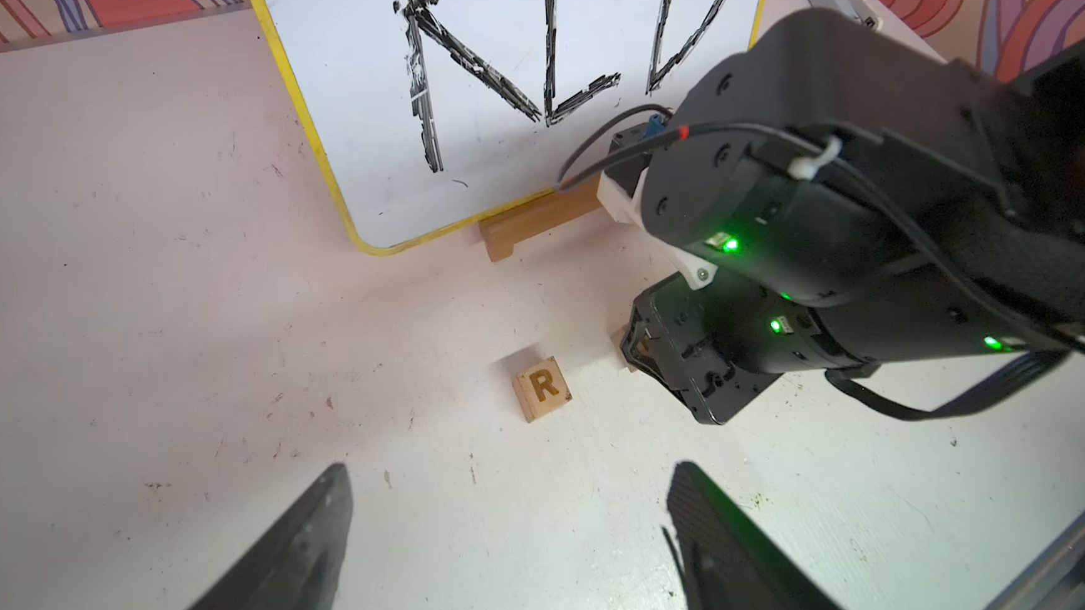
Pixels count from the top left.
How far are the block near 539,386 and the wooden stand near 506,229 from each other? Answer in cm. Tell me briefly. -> The block near 539,386 and the wooden stand near 506,229 sit about 10.9 centimetres from each other.
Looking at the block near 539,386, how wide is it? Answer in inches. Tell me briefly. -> A grasp on the block near 539,386 requires a jaw opening of about 1.3 inches.
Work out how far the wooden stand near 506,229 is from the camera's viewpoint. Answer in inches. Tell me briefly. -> Along the camera's viewing axis, the wooden stand near 506,229 is 12.6 inches out.
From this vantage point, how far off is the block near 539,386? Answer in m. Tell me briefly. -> The depth of the block near 539,386 is 0.294 metres.
